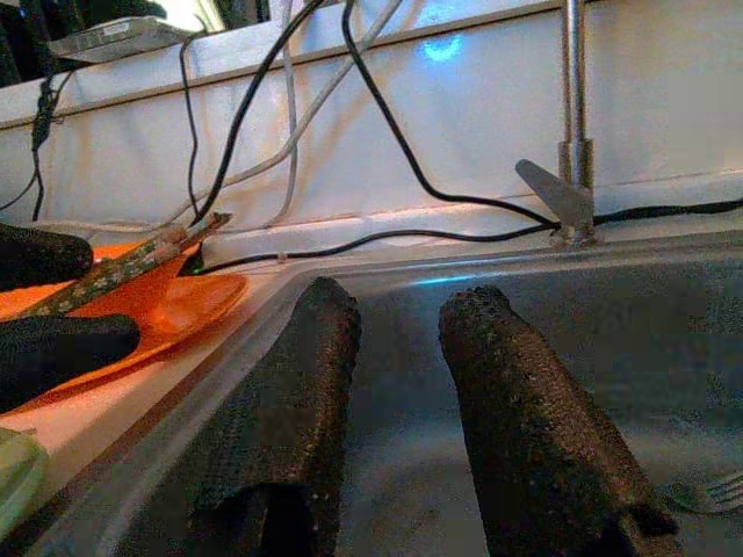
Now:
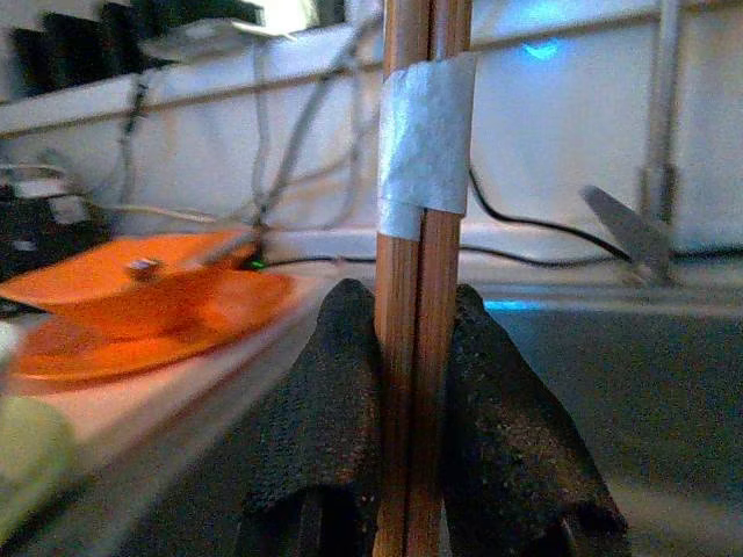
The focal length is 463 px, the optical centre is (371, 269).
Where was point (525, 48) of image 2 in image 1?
[446, 38]
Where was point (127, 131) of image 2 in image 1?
[39, 140]
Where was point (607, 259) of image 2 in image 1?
[536, 229]
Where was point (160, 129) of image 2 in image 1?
[75, 136]
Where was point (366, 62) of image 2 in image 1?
[298, 57]
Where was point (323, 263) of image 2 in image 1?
[266, 262]
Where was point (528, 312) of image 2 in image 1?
[481, 282]
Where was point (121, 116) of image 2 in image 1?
[31, 125]
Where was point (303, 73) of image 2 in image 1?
[233, 71]
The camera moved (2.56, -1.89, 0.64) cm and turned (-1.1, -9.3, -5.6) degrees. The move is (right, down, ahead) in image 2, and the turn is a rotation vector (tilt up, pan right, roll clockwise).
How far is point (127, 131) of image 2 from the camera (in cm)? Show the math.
In image 1: (39, 140)
Lens distortion: small
With the camera's turn undone = (39, 140) rotated by (1.1, 9.3, 5.6) degrees = (153, 117)
Disparity in x = 153 - 127 = 26 px
Pixels from centre = 153 - 371 = -218 px
Depth = (focal length * move right - pixels from centre * move ahead) / disparity = (463 * 2.56 - (-218) * 0.64) / 26 = (1185.28 - (-139.52)) / 26 = 1324.8 / 26 = 51.0 cm
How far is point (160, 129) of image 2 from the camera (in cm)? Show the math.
In image 1: (75, 136)
Lens distortion: small
With the camera's turn undone = (75, 136) rotated by (1.1, 9.3, 5.6) degrees = (183, 115)
Disparity in x = 183 - 160 = 23 px
Pixels from centre = 183 - 371 = -188 px
Depth = (focal length * move right - pixels from centre * move ahead) / disparity = (463 * 2.56 - (-188) * 0.64) / 23 = (1185.28 - (-120.32)) / 23 = 1305.6 / 23 = 56.8 cm
